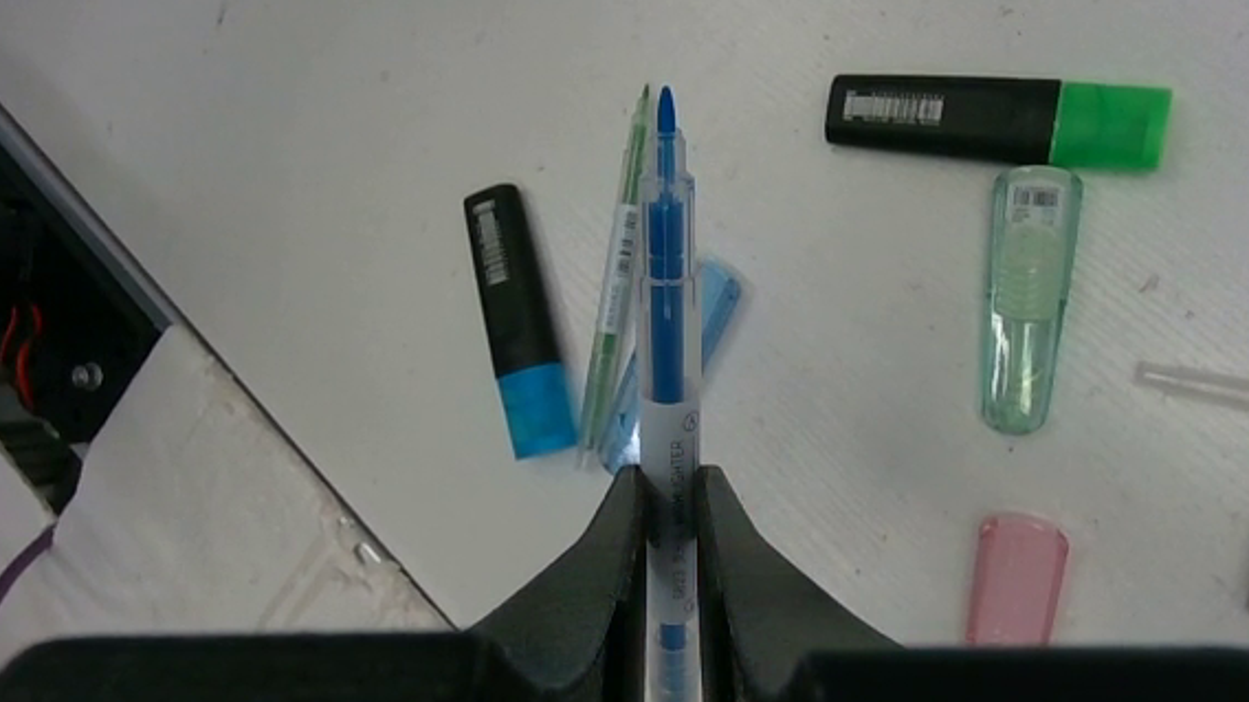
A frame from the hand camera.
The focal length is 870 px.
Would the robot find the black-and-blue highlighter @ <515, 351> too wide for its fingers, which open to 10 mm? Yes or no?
Yes.
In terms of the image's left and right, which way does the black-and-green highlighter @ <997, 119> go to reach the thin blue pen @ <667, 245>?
left
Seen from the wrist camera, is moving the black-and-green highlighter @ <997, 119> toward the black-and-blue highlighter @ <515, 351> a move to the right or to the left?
left
